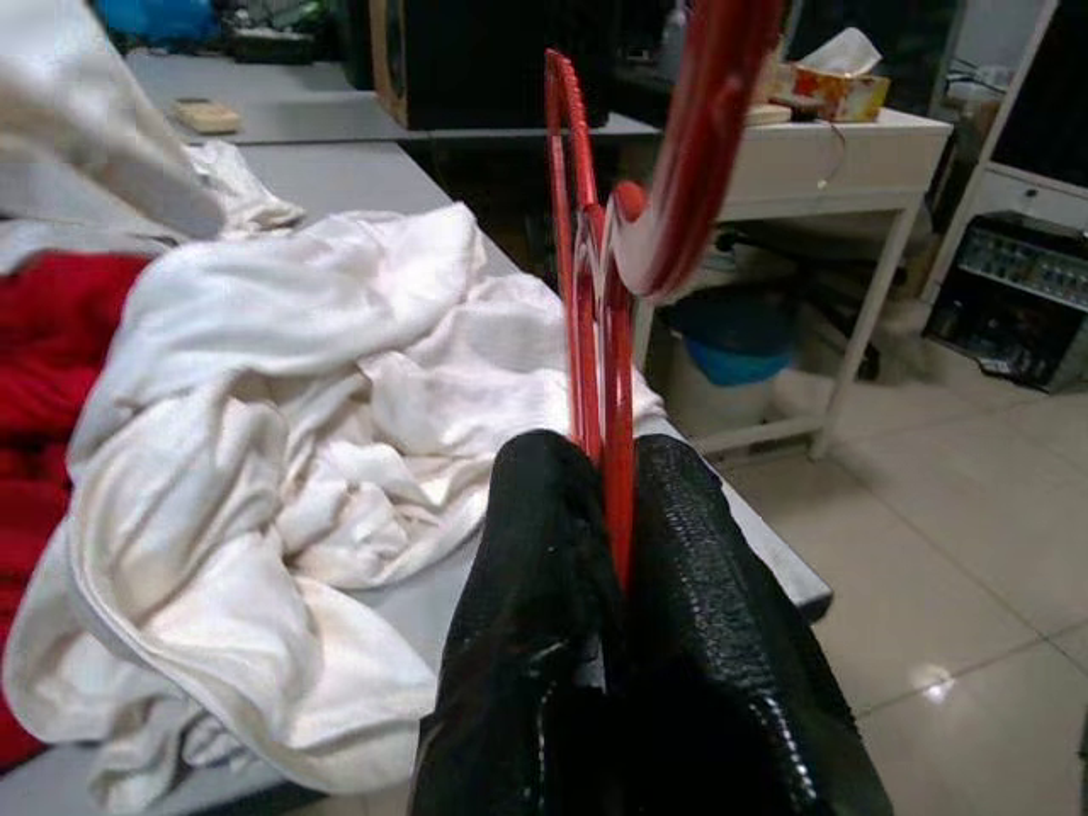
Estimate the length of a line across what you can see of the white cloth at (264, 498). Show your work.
Physical size ~ 12.7 cm
Edges: (78, 425), (429, 564)
Size in the image = sqrt((429 - 78)**2 + (564 - 425)**2) = 378 px
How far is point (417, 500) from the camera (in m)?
0.270
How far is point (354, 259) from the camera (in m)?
0.337
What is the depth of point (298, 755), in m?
0.179
